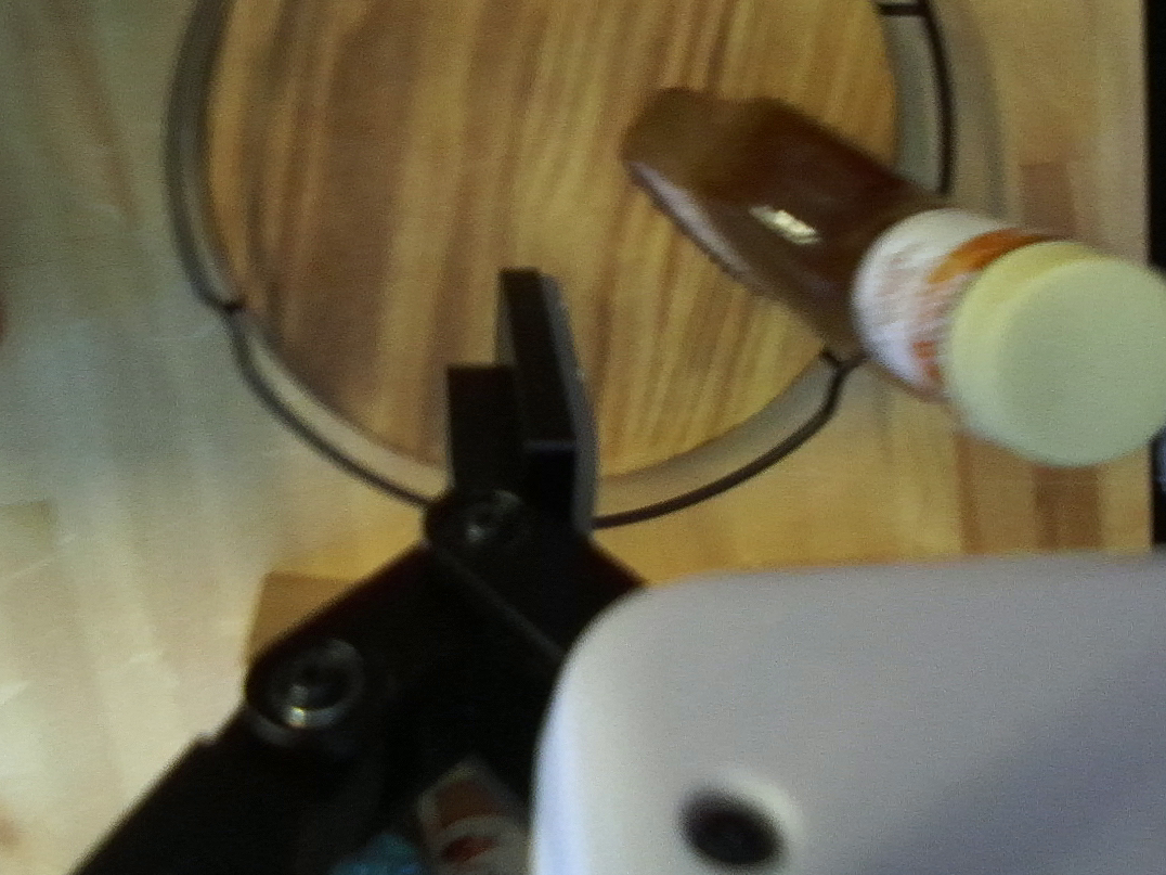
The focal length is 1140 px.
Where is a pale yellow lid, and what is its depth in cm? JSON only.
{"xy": [1070, 341], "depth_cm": 17.6}
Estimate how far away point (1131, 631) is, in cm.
8.4
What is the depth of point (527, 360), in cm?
14.2
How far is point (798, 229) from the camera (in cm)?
24.4
